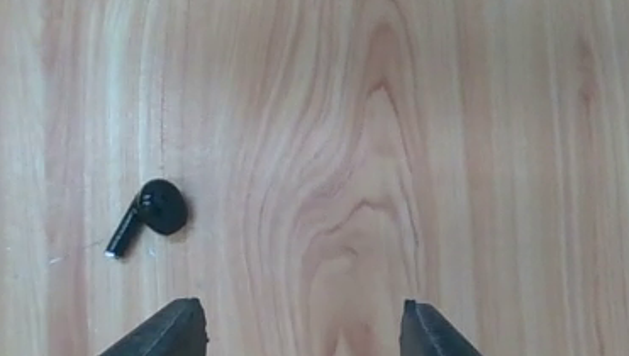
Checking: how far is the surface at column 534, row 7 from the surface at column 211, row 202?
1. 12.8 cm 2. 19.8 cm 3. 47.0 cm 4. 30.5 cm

1. 12.8 cm

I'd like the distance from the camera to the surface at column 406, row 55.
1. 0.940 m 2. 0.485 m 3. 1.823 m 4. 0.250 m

4. 0.250 m

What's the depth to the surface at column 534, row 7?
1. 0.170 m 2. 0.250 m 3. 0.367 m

2. 0.250 m

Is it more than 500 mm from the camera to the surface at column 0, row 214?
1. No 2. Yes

1. No

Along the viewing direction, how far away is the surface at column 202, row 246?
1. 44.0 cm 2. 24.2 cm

2. 24.2 cm

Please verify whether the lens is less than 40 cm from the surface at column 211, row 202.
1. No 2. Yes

2. Yes

